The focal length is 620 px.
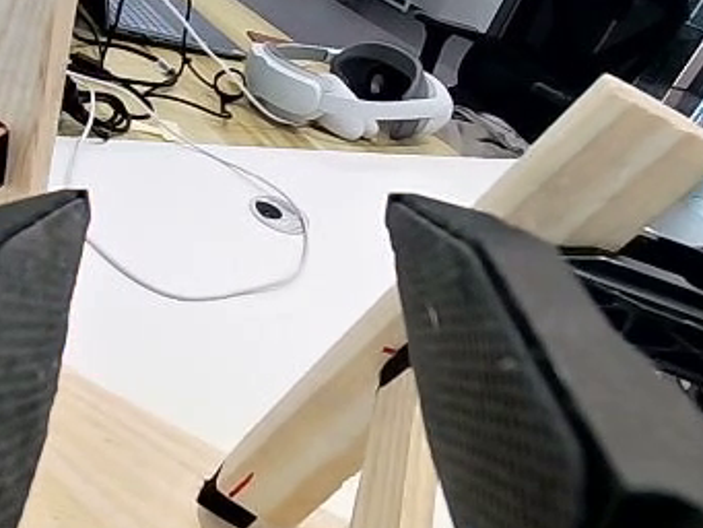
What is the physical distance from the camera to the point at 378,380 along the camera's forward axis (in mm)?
219

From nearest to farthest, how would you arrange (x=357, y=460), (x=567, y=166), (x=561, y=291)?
1. (x=561, y=291)
2. (x=567, y=166)
3. (x=357, y=460)

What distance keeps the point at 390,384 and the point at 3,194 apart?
0.156 meters

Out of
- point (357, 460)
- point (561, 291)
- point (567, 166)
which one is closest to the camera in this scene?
point (561, 291)

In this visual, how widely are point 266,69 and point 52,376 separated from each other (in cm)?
74.8

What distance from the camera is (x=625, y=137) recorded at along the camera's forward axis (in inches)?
7.38

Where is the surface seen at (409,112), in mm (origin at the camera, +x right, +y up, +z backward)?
(75, 201, -833)

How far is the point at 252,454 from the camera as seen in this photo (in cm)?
25.7

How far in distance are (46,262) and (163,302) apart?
1.100 feet

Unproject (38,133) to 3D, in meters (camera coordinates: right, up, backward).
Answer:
(-0.114, 0.047, -0.210)

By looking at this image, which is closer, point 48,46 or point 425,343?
point 425,343

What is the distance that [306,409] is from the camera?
9.22 inches

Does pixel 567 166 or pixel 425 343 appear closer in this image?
pixel 425 343

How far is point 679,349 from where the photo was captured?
20.6 cm

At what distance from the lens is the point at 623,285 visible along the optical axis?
20.7 centimetres

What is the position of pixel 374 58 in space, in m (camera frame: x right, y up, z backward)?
(0.035, 0.313, -0.943)

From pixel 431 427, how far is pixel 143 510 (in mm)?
212

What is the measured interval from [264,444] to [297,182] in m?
0.417

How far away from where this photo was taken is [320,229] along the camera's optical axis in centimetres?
58.0

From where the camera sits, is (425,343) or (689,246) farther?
(689,246)

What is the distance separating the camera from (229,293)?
1.449ft

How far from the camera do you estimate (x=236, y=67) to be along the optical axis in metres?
0.893

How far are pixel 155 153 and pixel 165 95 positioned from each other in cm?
17.5
